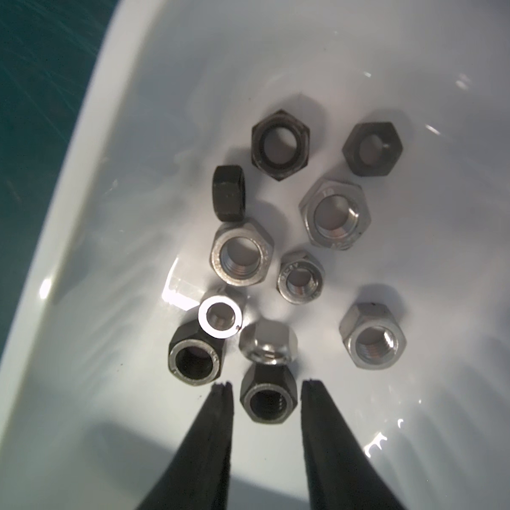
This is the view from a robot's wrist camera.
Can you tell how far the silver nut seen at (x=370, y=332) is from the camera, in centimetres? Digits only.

13

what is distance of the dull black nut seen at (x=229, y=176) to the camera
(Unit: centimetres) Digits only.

10

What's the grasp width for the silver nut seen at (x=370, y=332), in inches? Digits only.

1

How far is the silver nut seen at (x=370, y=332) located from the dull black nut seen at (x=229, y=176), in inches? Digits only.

3

